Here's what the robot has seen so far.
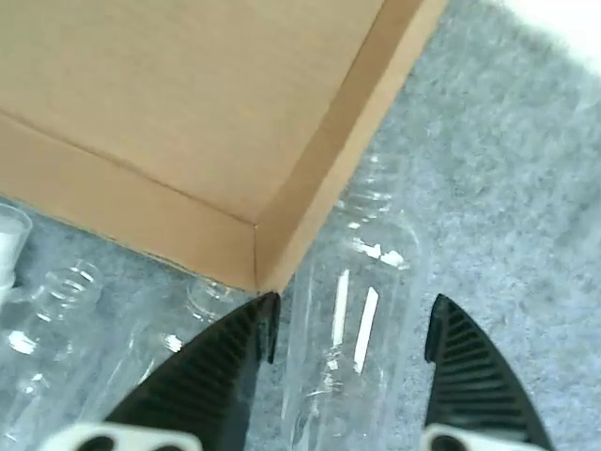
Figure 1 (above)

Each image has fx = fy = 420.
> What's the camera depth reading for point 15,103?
The depth is 135mm.
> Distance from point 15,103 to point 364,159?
About 114mm apart.
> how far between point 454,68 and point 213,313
Estimated: 123mm.
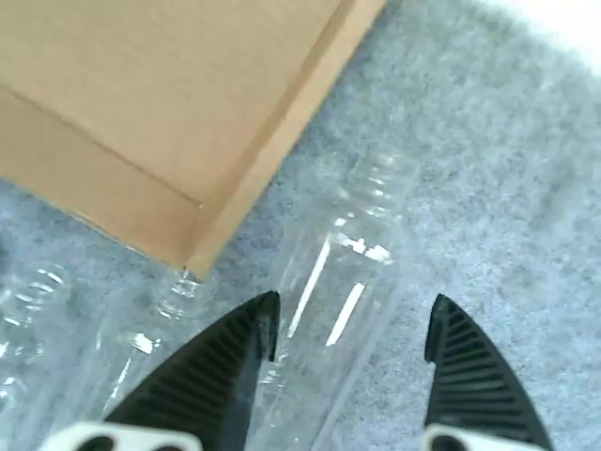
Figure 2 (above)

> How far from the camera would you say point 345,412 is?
Depth: 184mm.
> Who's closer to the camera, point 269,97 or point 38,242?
It looks like point 269,97 is nearer.
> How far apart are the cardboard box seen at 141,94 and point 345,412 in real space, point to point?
149mm
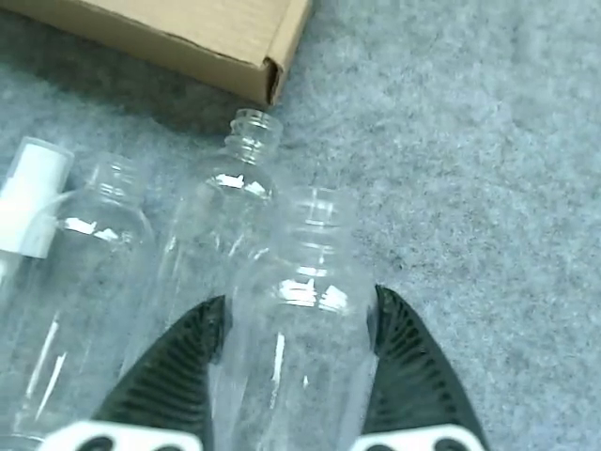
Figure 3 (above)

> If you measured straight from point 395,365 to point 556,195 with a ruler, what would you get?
Straight line: 136mm.
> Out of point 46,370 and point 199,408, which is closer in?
Going with point 199,408.
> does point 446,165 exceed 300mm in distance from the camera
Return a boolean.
False
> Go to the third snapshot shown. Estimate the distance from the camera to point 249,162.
I'd say 172mm.
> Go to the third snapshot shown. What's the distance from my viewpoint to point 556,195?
Around 187mm.
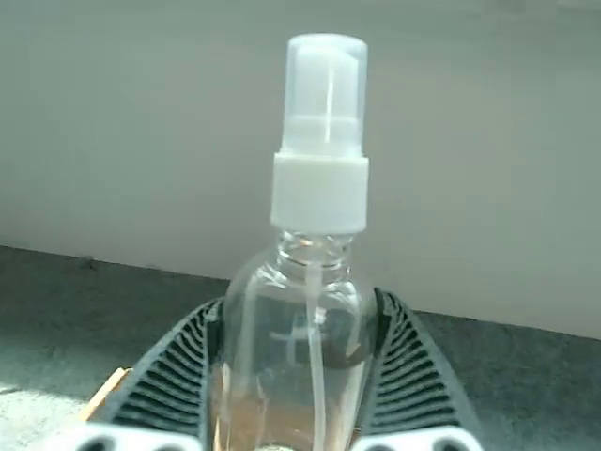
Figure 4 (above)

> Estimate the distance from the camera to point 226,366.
I'd say 113mm.
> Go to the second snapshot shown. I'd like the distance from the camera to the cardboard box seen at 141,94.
136mm or so.
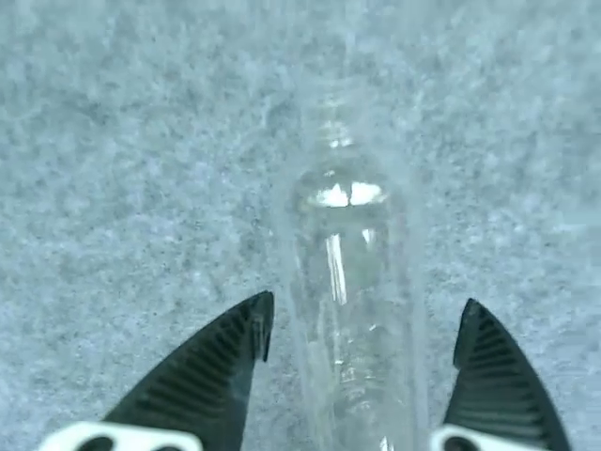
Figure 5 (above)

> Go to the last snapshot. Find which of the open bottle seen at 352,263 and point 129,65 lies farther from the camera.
The open bottle seen at 352,263 is the more distant one.
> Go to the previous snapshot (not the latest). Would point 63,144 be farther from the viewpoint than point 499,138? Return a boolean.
True
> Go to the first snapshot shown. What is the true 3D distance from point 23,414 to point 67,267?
My estimate is 84mm.
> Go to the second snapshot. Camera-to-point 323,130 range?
Roughly 140mm.
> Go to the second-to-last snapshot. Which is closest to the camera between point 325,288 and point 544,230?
Point 325,288 is closer.
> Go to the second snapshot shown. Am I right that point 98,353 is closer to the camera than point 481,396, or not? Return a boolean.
False
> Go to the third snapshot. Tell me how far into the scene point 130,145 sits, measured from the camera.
Approximately 169mm.
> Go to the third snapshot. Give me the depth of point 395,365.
About 95mm.
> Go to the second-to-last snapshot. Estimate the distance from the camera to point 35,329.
The depth is 312mm.
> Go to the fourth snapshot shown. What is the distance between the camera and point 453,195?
Roughly 300mm from the viewpoint.
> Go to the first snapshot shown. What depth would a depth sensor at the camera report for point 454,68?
It's about 133mm away.
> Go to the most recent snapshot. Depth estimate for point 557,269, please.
Roughly 146mm from the viewpoint.
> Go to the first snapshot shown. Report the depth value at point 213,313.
Somewhere near 167mm.
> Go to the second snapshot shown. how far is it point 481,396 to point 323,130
Close to 91mm.
